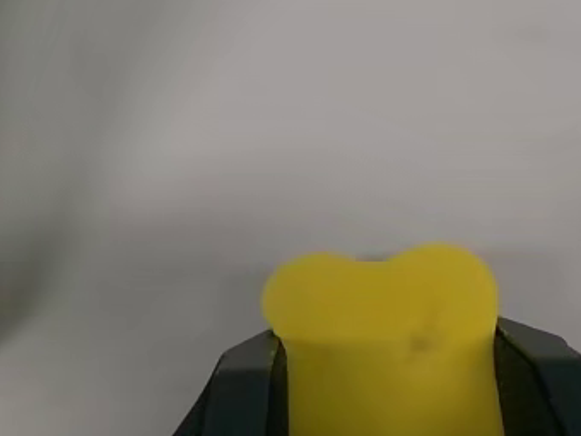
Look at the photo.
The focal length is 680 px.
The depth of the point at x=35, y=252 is 111 mm.
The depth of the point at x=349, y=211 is 116 mm.
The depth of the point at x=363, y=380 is 87 mm.
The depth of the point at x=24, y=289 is 108 mm.
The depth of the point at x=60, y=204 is 114 mm.
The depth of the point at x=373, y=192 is 117 mm.
